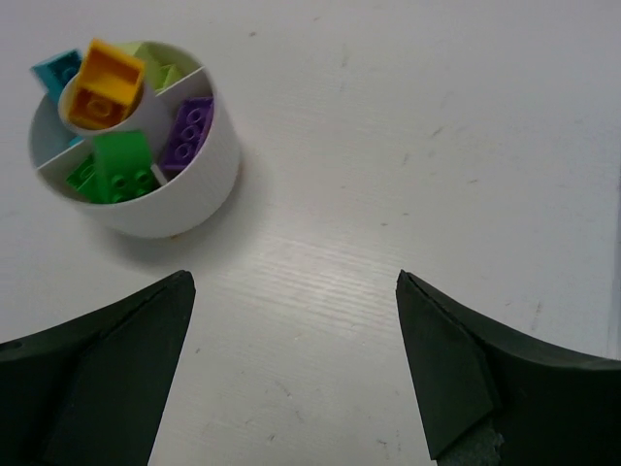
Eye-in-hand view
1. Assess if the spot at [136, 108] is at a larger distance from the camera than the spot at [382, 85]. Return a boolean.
false
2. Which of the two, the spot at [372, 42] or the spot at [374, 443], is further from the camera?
Farther: the spot at [372, 42]
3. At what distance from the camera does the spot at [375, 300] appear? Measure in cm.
31.7 cm.
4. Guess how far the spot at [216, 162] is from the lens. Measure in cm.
That's 29.1 cm.
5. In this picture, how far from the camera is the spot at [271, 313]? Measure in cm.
Looks like 32.0 cm.
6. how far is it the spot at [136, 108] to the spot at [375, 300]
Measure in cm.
Approximately 23.1 cm.
